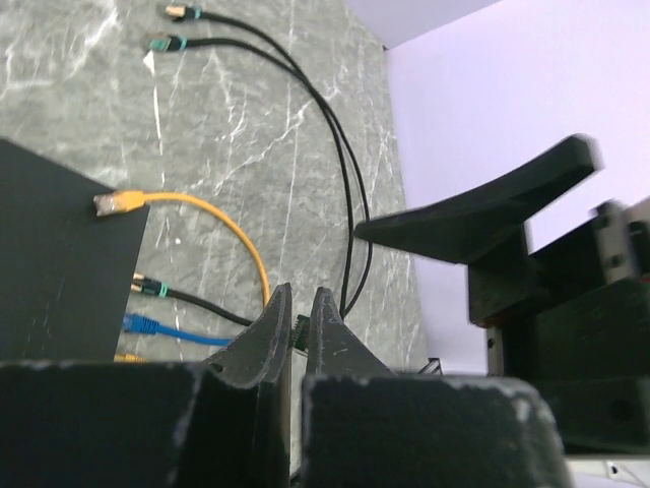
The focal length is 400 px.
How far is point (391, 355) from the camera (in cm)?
68.1
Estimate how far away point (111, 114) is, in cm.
31.2
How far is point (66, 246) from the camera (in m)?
0.247
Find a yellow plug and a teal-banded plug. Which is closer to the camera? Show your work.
Yellow plug: at (118, 202), depth ≈ 25.9 cm
Teal-banded plug: at (164, 43), depth ≈ 36.4 cm
Comparison: 25.9 < 36.4
Closer to the camera: yellow plug
